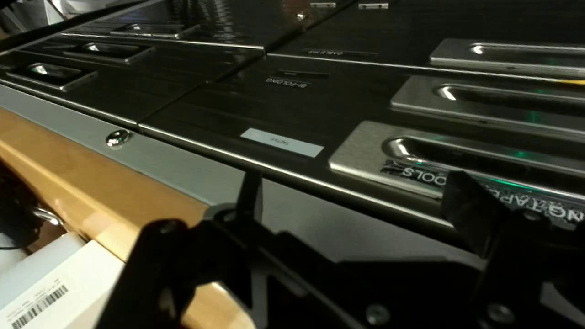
Operator: How far into the scene is pixel x=136, y=303, counting from the camera? A rough figure will do.
Robot: around 76 millimetres
Operator: What's the depth of pixel x=241, y=106 in this frame? A rough figure will do.
Robot: around 304 millimetres
Operator: Quick one: depth of pixel x=326, y=183? A rough figure will do.
Robot: around 200 millimetres
Operator: How far does pixel x=261, y=51 lie from the point of view of this shot? A rough figure will do.
Robot: around 430 millimetres
Operator: farther from camera: pixel x=146, y=236 or pixel x=13, y=174?
Robot: pixel x=13, y=174
Operator: depth of pixel x=29, y=108
A rough figure will do.
Robot: around 396 millimetres
Operator: Distance between pixel x=261, y=51 and pixel x=326, y=183 please
A rough figure will do.
Robot: around 285 millimetres
